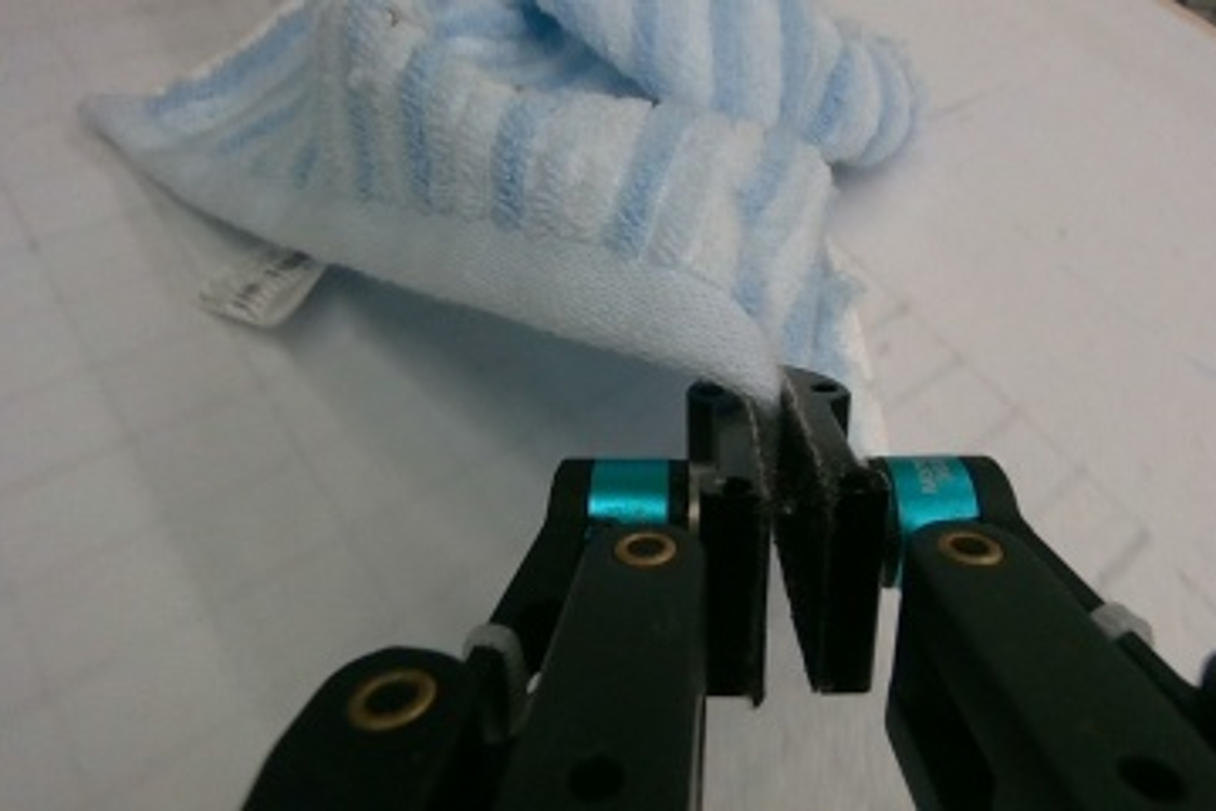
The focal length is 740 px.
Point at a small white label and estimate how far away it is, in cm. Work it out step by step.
Position in the image: (261, 285)
Edge pixels: (200, 290), (309, 290)
Size in pixels = 309 - 200 = 109 px
Real size: about 2.2 cm
Depth = focal length * real size / size in pixels = 740 * 2.2 / 109 = 14.9 cm
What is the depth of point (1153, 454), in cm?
18.2
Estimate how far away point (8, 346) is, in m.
0.143
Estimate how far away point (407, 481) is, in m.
0.142
